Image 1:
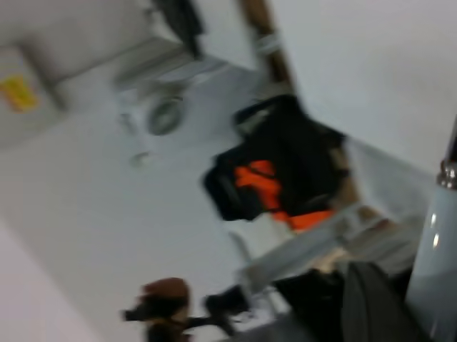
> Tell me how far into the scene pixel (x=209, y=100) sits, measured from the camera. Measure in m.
about 2.7 m
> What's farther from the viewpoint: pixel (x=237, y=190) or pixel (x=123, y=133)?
pixel (x=123, y=133)
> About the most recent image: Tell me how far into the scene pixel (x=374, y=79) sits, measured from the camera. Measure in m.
about 0.5 m
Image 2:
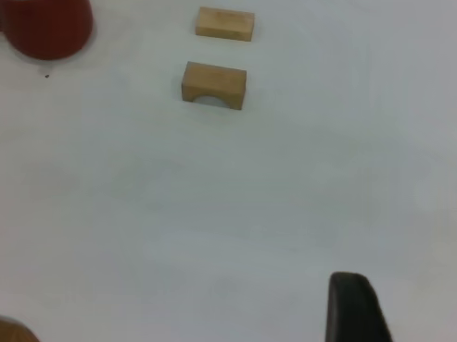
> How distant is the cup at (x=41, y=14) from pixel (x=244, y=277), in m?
about 0.3 m
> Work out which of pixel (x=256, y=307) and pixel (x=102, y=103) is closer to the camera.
pixel (x=256, y=307)
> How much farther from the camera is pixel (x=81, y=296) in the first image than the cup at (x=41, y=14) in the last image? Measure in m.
2.6 m
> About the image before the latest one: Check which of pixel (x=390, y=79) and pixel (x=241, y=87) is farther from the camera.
pixel (x=241, y=87)
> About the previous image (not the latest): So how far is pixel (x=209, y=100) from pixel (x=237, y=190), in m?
about 0.7 m
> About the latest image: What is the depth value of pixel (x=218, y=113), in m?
about 0.6 m
